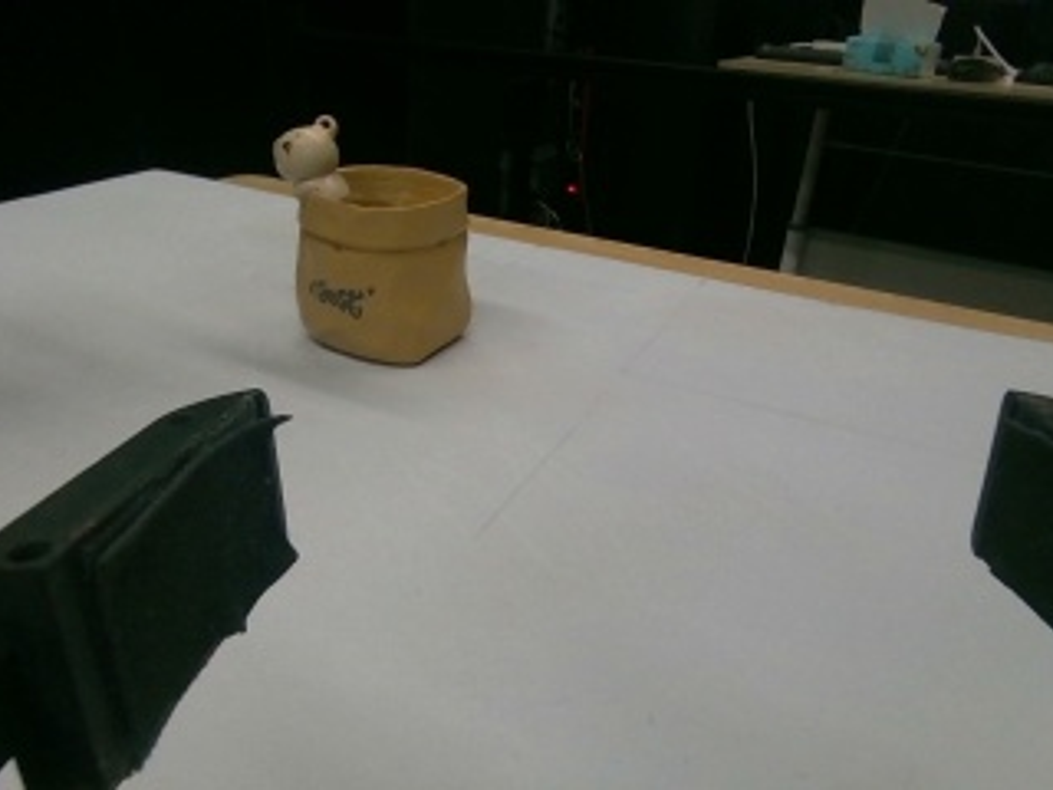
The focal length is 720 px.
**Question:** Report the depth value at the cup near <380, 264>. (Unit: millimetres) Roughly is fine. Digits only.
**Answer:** 313

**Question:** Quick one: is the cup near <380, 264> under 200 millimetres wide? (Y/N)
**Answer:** Y

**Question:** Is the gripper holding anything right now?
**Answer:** No, the gripper's jaws are open and empty.

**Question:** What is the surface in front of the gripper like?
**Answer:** It is a flat tabletop with a white covering.

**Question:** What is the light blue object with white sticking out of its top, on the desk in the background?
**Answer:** It looks like a box of tissues.

